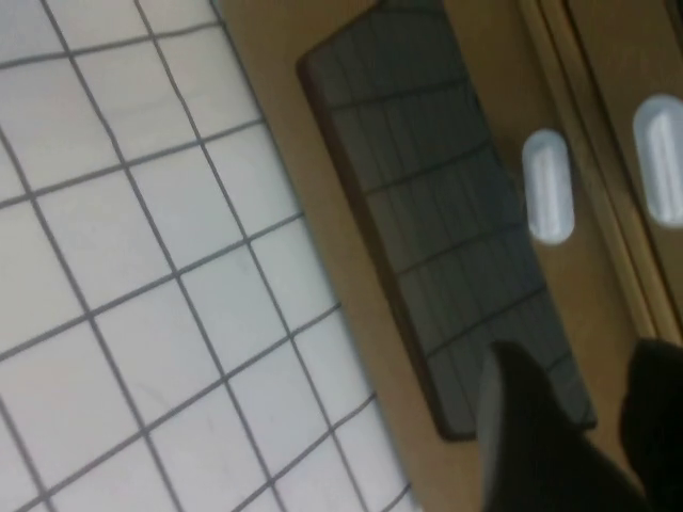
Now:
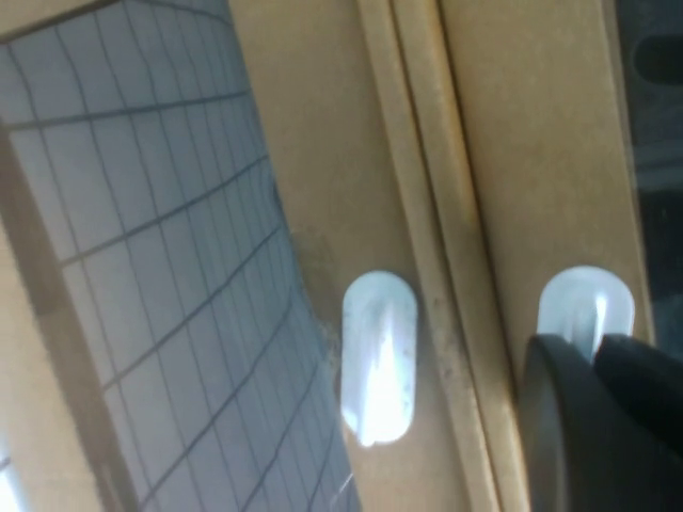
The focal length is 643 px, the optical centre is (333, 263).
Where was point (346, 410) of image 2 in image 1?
[530, 222]
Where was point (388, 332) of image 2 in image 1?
[551, 167]
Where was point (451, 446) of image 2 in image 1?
[602, 236]
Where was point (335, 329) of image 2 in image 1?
[519, 172]
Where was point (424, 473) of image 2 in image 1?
[587, 258]
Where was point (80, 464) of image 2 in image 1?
[375, 292]
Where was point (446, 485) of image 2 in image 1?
[603, 264]
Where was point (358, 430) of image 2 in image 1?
[538, 231]
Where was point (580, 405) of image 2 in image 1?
on the gripper
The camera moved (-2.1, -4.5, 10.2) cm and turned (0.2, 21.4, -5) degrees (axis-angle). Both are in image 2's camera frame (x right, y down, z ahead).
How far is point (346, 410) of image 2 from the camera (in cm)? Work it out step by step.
Same point in image 1: (530, 222)
Lens distortion: small
With the camera's turn undone = (530, 222) rotated by (-0.2, -21.4, 5) degrees = (287, 232)
Parallax in y = 232 - 410 = -178 px
Pixels from centre = 232 - 263 = -31 px
Depth = (focal length · move down - pixels from centre · move ahead) / parallax = (643 · (-4.5) - (-31) · 10.2) / (-178) = (-2893.5 - (-316.2)) / (-178) = -2577.3 / (-178) = 14.5 cm
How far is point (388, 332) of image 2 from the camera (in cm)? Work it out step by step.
Same point in image 1: (551, 167)
Lens distortion: small
With the camera's turn undone = (551, 167) rotated by (-0.2, -21.4, 5) degrees = (310, 183)
Parallax in y = 183 - 332 = -149 px
Pixels from centre = 183 - 263 = -80 px
Depth = (focal length · move down - pixels from centre · move ahead) / parallax = (643 · (-4.5) - (-80) · 10.2) / (-149) = (-2893.5 - (-816)) / (-149) = -2077.5 / (-149) = 13.9 cm
